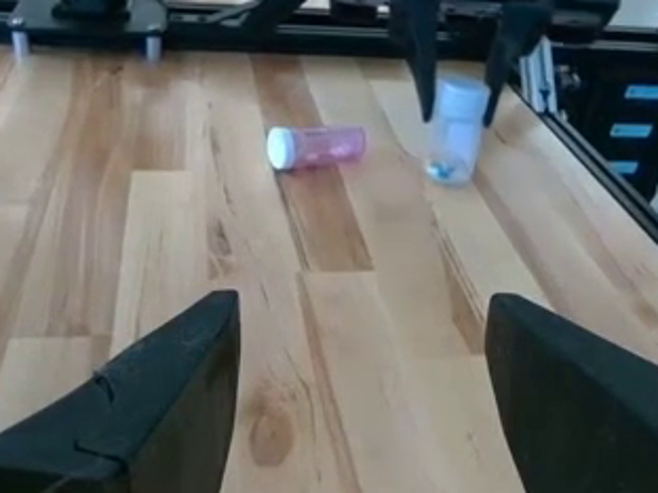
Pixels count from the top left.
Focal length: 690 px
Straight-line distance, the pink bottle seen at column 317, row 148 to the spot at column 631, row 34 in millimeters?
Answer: 425
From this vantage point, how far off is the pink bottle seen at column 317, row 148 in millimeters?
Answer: 440
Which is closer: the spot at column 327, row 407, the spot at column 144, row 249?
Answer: spot at column 327, row 407
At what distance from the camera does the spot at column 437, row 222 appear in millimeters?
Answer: 413
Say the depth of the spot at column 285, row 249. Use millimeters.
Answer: 372
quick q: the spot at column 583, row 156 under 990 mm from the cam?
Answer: yes
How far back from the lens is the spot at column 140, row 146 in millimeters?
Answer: 444
